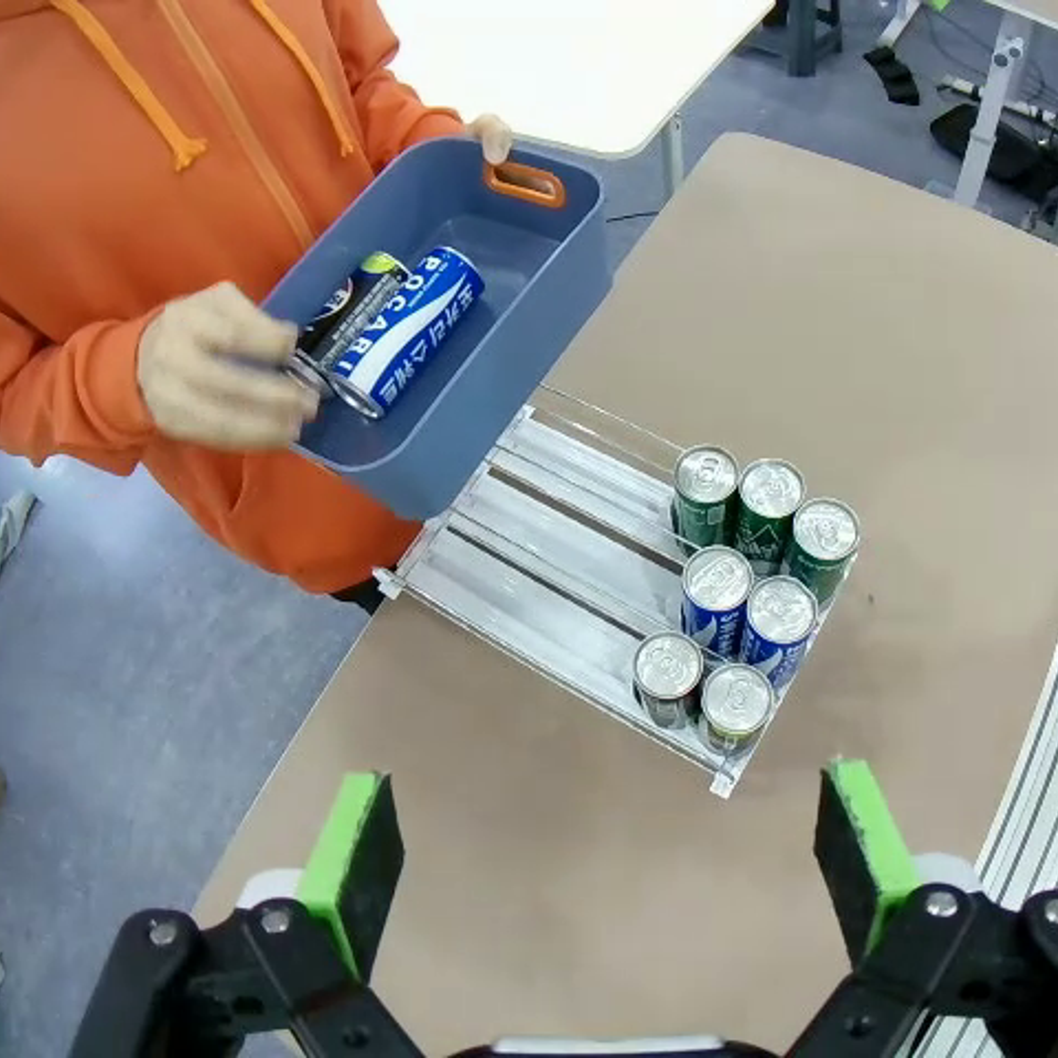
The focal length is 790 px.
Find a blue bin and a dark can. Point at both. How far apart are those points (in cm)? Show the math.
Blue bin: at (437, 175), depth ≈ 60.7 cm
Dark can: at (770, 486), depth ≈ 60.2 cm
Difference across the image ≈ 37.5 cm
Depth difference = 60.7 - 60.2 = 0.5 cm
Straight-line distance = sqrt(difference across the image^2 + depth difference^2) = sqrt(37.5^2 + 0.5^2) = 37.5 cm
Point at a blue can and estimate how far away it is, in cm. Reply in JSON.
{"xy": [441, 287], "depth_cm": 56.0}
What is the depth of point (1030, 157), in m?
2.12
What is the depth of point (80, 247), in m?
0.44
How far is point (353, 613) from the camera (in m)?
1.73
